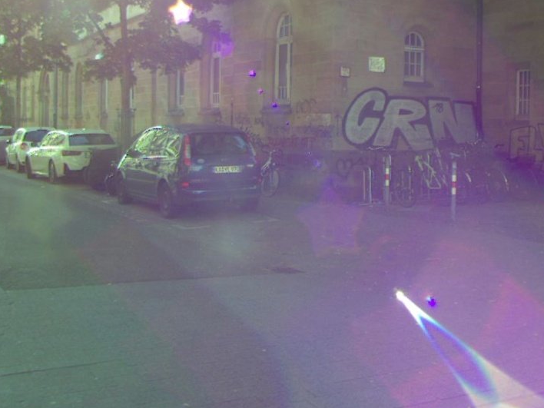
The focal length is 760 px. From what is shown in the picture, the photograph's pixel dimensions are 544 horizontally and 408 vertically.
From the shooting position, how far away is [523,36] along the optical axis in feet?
52.3

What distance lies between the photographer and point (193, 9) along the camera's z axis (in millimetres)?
19379

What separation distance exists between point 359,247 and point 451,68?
8758 mm

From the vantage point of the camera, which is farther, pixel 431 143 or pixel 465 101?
pixel 465 101

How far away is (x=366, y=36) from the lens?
1583 cm

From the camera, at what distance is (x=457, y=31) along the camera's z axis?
1701cm

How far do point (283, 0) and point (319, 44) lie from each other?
1.96m

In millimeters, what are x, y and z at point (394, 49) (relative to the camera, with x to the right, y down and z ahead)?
(2682, -3234, 16187)

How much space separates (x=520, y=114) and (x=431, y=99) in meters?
1.96

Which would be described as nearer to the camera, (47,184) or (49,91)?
(47,184)

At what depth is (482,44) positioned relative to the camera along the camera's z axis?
17.1m

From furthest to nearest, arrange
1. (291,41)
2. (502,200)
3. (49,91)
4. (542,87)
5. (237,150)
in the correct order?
(49,91)
(291,41)
(542,87)
(502,200)
(237,150)

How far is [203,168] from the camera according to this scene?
12.9m

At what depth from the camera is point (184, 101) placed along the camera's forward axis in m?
22.8

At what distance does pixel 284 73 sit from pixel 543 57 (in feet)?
19.2

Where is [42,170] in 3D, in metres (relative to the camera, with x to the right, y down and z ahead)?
(-6.48, -0.92, 21.67)

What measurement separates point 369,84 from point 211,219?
562cm

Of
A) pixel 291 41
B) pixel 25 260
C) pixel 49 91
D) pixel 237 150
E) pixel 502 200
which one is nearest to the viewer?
pixel 25 260

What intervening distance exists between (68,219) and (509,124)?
32.2ft

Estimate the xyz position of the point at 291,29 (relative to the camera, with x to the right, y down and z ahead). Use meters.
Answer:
(0.45, -3.75, 16.64)

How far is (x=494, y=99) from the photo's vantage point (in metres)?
16.8

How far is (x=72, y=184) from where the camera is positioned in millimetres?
17487

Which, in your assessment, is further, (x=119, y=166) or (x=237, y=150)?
(x=119, y=166)
